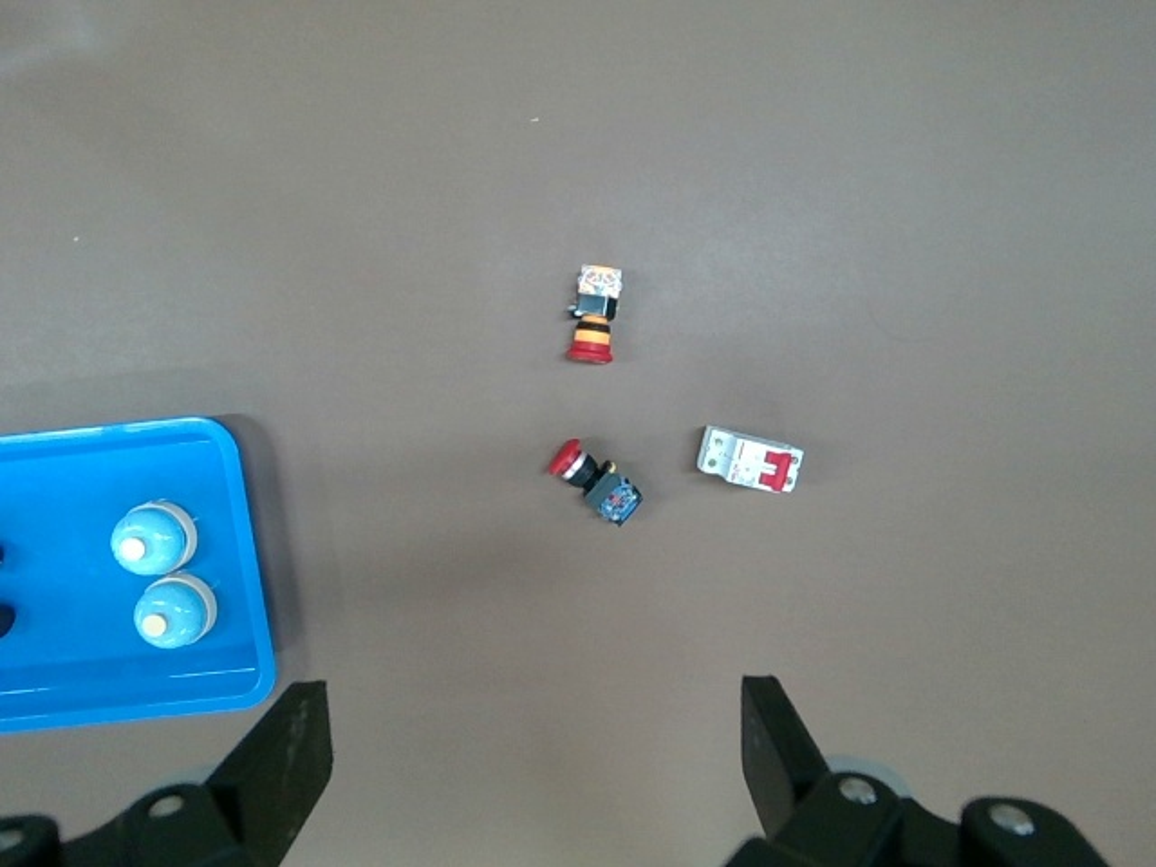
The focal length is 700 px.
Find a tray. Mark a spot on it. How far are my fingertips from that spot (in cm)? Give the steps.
Where the fingertips would meet: pixel (536, 690), depth ≈ 16.4 cm
Tray: pixel (109, 694), depth ≈ 63.5 cm
Ahead = object depth - fingertip depth = 63.5 - 16.4 = 47.1 cm
Right of the fingertips ≈ -42.3 cm
Down from the fingertips ≈ 17.7 cm
Distance = √(ahead² + right² + down²) = √(47.1² + (-42.3)² + 17.7²) = 65.7 cm
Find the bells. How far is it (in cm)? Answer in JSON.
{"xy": [154, 535], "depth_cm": 58.7}
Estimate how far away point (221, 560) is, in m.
0.629
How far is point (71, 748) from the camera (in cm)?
66.1
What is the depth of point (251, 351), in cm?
60.6
